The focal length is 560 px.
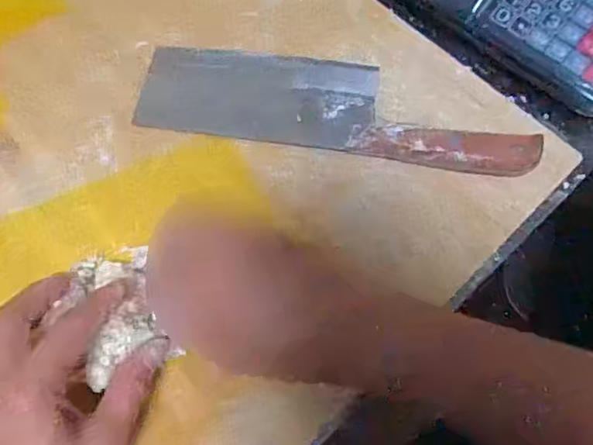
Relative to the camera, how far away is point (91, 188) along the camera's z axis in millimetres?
408

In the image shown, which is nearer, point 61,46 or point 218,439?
point 218,439

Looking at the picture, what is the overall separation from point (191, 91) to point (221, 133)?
0.046 meters

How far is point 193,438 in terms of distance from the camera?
34.2 centimetres

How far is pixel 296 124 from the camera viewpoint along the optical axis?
1.395 feet

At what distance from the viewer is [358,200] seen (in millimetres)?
395

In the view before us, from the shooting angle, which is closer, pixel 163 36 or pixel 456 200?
pixel 456 200

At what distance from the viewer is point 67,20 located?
46.0 cm

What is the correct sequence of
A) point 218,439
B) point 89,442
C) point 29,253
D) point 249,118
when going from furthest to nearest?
point 249,118 > point 29,253 > point 218,439 > point 89,442

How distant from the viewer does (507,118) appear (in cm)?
43.3

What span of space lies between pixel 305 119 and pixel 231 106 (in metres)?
0.059

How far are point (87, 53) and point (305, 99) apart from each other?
0.181m

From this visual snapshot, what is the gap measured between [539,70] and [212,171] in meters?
0.275

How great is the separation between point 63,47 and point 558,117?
15.93 inches

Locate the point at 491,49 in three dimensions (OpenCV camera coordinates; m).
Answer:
(0.162, -0.144, 0.467)

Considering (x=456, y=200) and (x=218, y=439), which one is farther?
(x=456, y=200)

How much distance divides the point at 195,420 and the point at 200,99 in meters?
0.238

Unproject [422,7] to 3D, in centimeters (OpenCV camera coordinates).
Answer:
(10.9, -18.6, 48.6)

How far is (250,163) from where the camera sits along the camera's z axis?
16.33 inches

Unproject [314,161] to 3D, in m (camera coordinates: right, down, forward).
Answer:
(0.013, -0.045, 0.413)

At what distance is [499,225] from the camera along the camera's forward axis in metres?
0.406

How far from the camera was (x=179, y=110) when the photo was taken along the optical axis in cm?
43.6

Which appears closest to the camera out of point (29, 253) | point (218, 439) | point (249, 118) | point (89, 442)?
point (89, 442)
